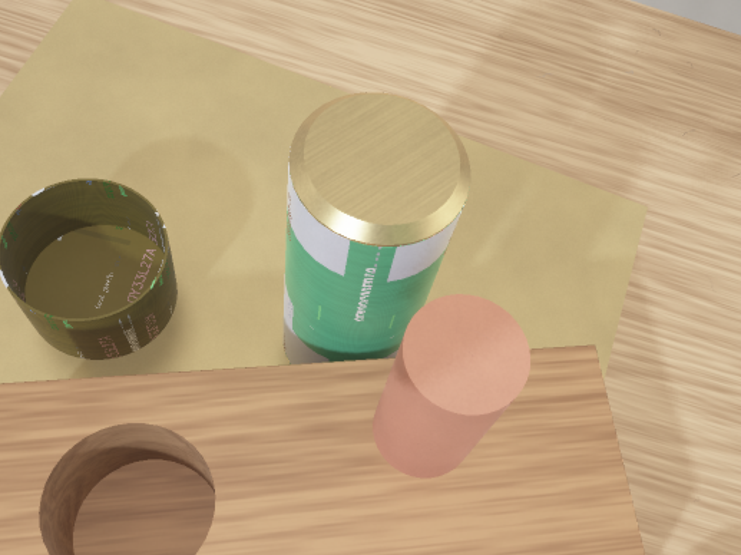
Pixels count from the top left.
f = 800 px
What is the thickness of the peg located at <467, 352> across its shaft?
3.5 centimetres
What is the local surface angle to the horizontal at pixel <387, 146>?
0°
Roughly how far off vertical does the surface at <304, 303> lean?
0°
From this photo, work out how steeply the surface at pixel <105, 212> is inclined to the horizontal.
89°
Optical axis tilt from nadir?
29°
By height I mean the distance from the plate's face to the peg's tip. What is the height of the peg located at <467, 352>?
6.9 centimetres
